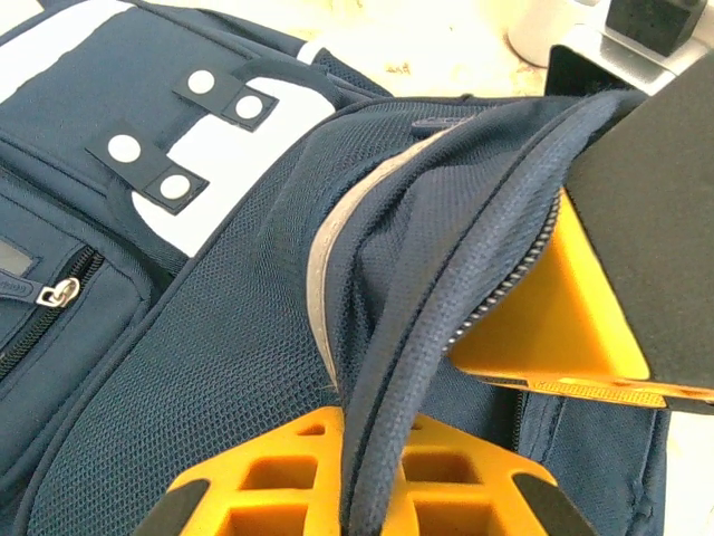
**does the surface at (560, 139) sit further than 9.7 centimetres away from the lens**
no

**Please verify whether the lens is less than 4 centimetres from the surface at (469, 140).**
no

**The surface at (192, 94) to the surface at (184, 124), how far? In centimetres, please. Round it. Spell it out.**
two centimetres

